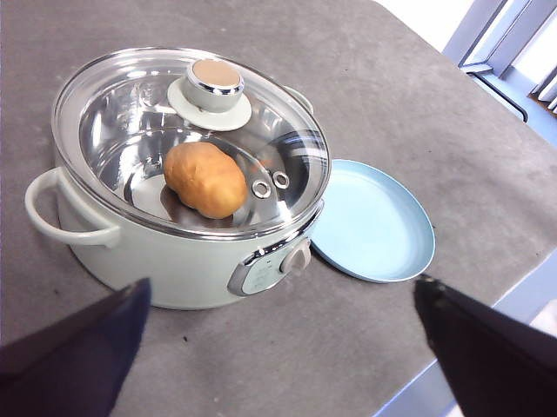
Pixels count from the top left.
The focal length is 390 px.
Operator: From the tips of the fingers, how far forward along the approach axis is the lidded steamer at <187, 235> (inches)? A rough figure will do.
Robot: Roughly 6 in ahead of the tips.
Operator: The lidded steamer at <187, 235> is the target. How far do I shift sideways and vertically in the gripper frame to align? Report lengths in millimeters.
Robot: It's 70 mm to the left and 46 mm down in the gripper's frame.
